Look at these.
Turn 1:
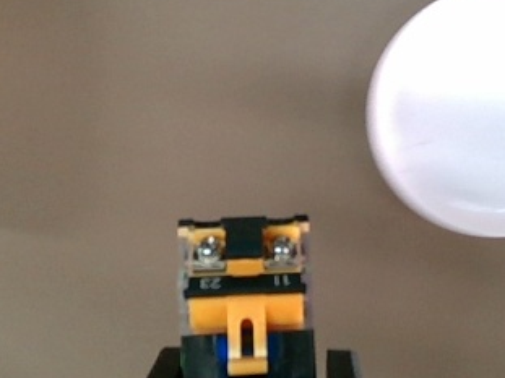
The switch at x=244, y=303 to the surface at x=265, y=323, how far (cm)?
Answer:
0.6
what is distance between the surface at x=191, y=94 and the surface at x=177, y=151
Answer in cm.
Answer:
4.9
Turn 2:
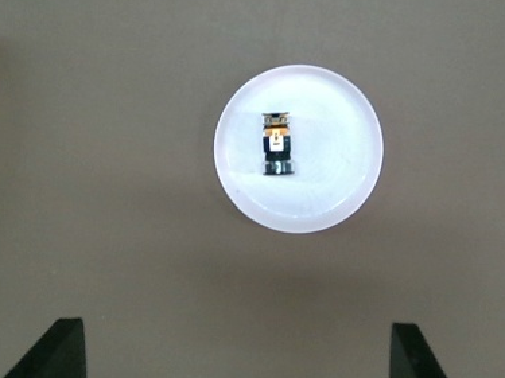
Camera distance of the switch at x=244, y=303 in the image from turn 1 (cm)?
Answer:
13.5
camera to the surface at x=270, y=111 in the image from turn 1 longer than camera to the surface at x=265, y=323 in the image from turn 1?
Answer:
yes
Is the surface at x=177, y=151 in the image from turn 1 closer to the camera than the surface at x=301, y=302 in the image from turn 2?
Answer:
yes
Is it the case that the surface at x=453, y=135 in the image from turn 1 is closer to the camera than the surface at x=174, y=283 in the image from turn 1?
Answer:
yes
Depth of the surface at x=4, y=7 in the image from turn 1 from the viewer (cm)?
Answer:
52.9
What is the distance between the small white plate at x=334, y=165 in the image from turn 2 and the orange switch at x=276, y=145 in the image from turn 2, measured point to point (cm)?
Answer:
7.0
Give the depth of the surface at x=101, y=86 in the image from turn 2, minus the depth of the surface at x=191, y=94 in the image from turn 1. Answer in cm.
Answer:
8.7
